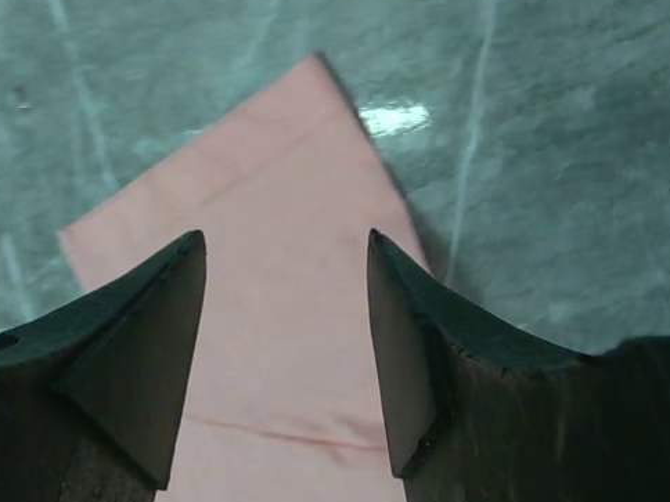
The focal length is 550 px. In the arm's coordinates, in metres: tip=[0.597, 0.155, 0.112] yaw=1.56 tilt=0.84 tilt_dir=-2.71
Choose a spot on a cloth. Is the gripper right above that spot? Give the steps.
Cloth: at (284, 183)
Going straight down, the gripper lands at: (380, 196)
Offset right in the image ~ -0.044 m
Offset up in the image ~ 0.003 m
Image right, in the arm's axes = (cos(yaw), sin(yaw)) = (cos(1.56), sin(1.56)) = (0.011, 1.000)
Image up, in the arm's axes = (-sin(yaw), cos(yaw)) = (-1.000, 0.011)
Move = offset right * image right + offset up * image up = -0.044 * (0.011, 1.000) + 0.003 * (-1.000, 0.011) = (-0.003, -0.044) m
Goal = tip + move = (0.597, 0.155) + (-0.003, -0.044) = (0.594, 0.111) m
Distance to move = sqrt((-0.003)**2 + (-0.044)**2) = 0.044 m
Lined up (within 0.02 m)? 0.044 >= 0.02, so no
